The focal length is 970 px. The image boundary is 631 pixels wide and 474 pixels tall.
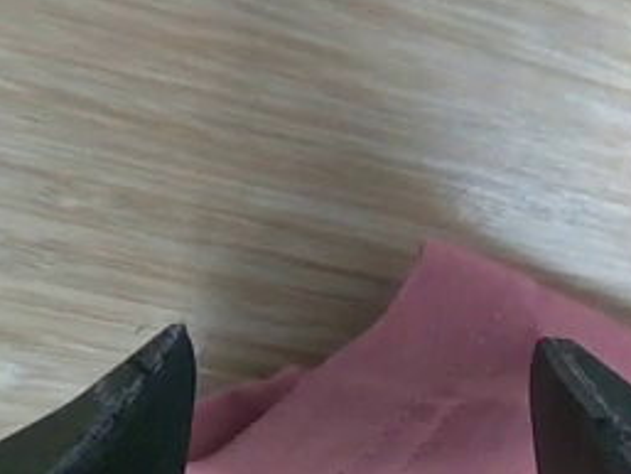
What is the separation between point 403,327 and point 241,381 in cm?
3.0

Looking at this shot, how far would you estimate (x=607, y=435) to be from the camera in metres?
0.096

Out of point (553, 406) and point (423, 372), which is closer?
point (553, 406)

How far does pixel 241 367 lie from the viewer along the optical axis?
0.170 m

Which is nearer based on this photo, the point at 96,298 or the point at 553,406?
the point at 553,406

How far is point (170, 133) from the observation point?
156 mm

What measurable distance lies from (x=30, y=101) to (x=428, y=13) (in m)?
0.064

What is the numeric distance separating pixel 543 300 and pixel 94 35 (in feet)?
0.287

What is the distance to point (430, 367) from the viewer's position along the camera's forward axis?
171mm

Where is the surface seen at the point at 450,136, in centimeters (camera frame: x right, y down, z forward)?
(2.3, -1.7, 16.1)

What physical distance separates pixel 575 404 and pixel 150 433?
4.9cm

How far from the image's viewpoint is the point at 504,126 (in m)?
0.161

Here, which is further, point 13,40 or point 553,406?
point 13,40

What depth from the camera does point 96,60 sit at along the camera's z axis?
151mm

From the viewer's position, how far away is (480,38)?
0.156m

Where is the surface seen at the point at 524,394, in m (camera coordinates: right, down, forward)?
(0.038, 0.029, 0.173)

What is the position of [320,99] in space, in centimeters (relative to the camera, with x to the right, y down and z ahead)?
(0.1, -2.2, 15.6)

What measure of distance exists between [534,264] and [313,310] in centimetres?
4.0

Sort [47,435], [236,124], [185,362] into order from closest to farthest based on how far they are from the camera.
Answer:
1. [47,435]
2. [185,362]
3. [236,124]

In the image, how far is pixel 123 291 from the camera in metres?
0.163

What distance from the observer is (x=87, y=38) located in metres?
0.149

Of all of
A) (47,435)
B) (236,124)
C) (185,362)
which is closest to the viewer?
(47,435)

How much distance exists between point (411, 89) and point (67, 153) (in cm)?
5.6
